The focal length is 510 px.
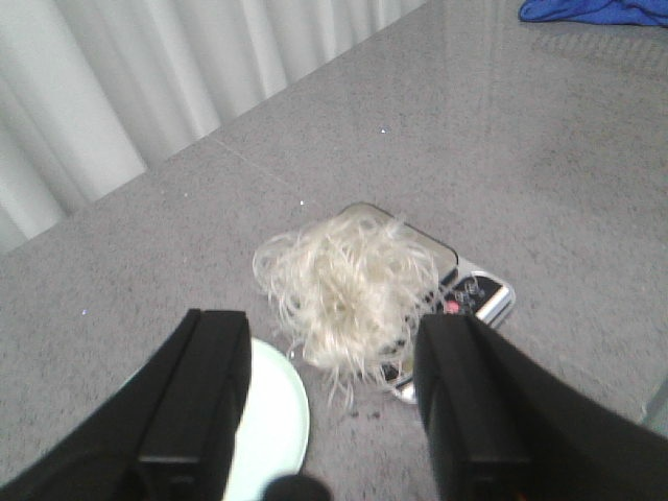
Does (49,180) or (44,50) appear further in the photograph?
(49,180)

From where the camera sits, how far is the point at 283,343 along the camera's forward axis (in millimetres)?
482

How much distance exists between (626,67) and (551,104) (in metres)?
0.14

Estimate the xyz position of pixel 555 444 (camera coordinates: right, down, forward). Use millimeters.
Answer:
(30, 30, 71)

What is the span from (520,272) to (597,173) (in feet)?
0.57

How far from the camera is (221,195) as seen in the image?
661 millimetres

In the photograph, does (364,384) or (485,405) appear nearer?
(485,405)

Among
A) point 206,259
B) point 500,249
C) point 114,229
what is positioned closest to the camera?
point 500,249

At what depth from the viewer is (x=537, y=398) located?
0.08 metres

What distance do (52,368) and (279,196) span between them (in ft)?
0.99

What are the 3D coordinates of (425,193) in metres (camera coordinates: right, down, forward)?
(0.106, -0.040, 0.599)

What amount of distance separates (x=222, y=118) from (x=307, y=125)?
0.463 ft

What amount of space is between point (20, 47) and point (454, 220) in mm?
518

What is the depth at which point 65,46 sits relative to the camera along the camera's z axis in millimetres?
593

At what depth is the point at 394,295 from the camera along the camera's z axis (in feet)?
1.36

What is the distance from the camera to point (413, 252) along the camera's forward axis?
0.47 m

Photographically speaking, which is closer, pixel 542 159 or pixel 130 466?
pixel 130 466

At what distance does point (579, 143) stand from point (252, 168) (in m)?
0.41

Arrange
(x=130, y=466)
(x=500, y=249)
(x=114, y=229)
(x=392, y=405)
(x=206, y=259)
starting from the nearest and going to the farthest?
(x=130, y=466), (x=392, y=405), (x=500, y=249), (x=206, y=259), (x=114, y=229)

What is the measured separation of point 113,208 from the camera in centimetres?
68.1

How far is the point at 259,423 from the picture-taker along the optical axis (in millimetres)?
424

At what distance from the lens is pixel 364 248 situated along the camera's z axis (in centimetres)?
43.3

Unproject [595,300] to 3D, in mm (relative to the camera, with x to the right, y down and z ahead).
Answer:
(233, 65, 461)
